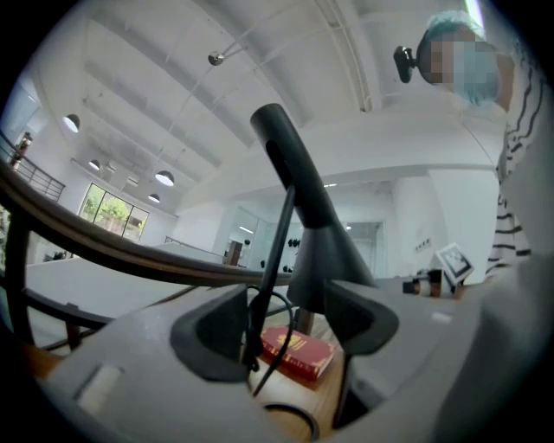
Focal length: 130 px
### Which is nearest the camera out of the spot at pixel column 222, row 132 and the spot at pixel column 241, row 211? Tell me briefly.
the spot at pixel column 222, row 132

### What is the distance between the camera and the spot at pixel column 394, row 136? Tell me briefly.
Its depth is about 1.3 metres.

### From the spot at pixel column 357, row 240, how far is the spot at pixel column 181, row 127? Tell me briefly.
I'd say 7.2 metres.

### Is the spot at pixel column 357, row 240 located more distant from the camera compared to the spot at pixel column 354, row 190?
Yes.

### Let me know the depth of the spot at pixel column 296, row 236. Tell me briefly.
I'd say 3.9 metres.

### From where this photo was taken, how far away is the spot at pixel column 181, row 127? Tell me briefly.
About 2.7 metres from the camera.

